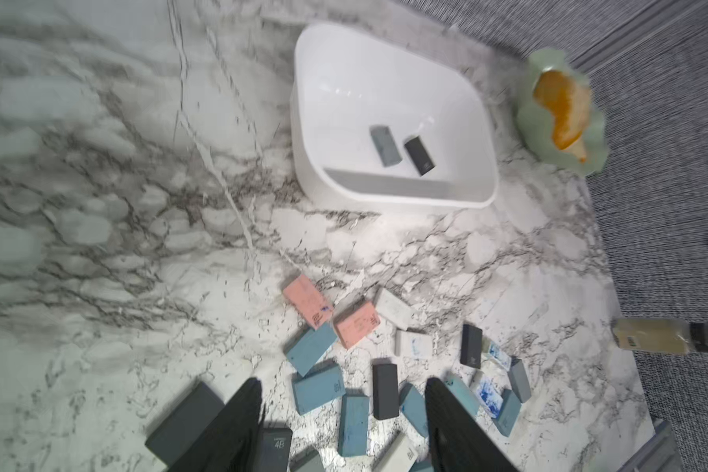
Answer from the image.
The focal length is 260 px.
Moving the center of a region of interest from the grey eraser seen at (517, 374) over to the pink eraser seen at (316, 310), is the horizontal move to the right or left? left
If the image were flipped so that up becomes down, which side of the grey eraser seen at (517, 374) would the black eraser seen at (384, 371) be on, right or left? left
